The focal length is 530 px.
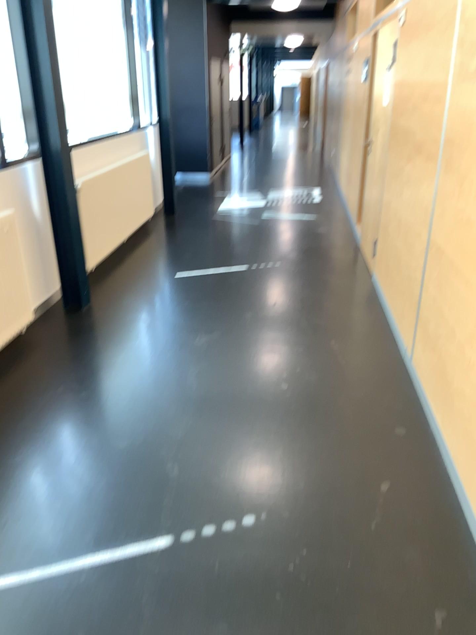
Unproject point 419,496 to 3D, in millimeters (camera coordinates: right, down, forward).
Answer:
(746, 760, 2168)

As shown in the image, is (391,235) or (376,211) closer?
(391,235)

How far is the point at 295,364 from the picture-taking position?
320 centimetres

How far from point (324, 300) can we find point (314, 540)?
2.43 m

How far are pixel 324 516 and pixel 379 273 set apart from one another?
2491 mm

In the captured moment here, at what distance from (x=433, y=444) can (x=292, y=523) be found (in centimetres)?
83

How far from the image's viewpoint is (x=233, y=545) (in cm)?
193

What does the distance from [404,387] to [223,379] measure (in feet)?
3.33

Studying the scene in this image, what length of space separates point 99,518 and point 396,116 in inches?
125

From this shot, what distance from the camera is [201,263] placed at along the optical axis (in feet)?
16.4

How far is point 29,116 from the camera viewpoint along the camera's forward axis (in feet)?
11.5

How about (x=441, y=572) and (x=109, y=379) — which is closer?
(x=441, y=572)

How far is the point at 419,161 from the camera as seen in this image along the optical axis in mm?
2955

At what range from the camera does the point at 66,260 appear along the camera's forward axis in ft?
13.1

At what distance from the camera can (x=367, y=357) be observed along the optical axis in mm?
3299

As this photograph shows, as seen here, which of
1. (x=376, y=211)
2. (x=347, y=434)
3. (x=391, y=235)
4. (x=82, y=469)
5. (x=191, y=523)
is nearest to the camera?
(x=191, y=523)

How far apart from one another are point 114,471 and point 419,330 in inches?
66.7

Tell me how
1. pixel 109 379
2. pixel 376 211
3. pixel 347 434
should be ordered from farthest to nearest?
pixel 376 211 → pixel 109 379 → pixel 347 434

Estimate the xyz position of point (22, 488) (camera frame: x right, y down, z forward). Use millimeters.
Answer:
(-901, 747, 2219)

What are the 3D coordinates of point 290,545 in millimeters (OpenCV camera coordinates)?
(194, 859, 1932)

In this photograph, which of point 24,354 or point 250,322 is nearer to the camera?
point 24,354

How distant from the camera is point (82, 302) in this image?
13.3ft

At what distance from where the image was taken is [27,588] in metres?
1.78
